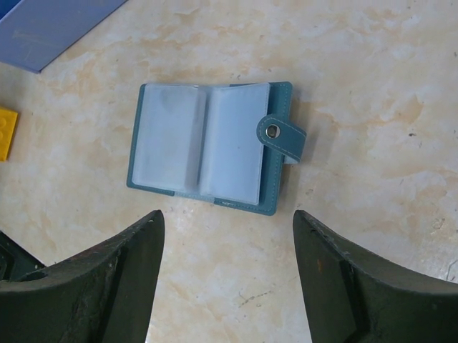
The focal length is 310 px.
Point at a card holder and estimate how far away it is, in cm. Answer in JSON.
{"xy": [217, 137], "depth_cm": 26.2}
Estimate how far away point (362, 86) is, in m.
0.233
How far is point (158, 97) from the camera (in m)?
0.282
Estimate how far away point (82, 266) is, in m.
0.080
